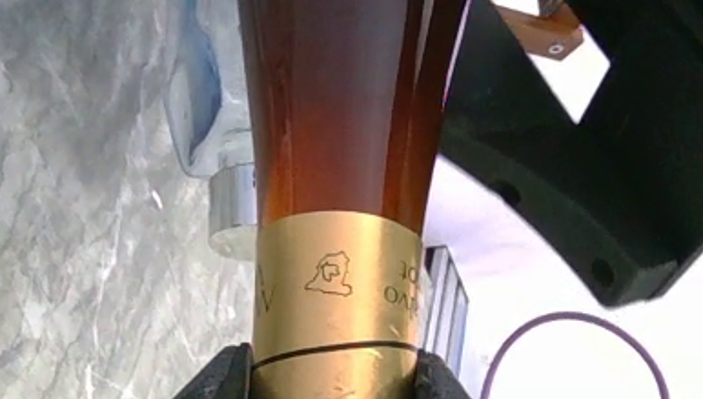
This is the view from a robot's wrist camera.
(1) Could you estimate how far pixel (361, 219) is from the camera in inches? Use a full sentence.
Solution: Relative to the camera, pixel (361, 219) sits at a depth of 5.2 in.
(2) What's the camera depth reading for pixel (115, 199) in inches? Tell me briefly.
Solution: Along the camera's viewing axis, pixel (115, 199) is 12.0 in out.
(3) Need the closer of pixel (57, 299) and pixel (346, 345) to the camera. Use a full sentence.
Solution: In this photo, of pixel (57, 299) and pixel (346, 345), the one closer to the camera is pixel (346, 345).
